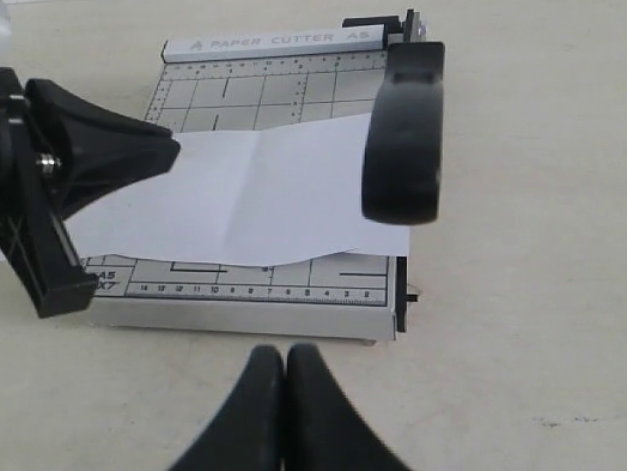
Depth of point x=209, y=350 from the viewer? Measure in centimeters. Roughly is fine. Looks like 33 cm.
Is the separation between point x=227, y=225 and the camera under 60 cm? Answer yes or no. Yes
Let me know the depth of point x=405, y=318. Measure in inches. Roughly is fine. I'd say 12 in.
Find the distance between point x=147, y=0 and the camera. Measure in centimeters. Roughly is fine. 57 cm, roughly.
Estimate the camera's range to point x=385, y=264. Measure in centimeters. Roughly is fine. It's about 30 cm away.
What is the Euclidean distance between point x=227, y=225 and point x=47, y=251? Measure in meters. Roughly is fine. Looks like 0.12 m.
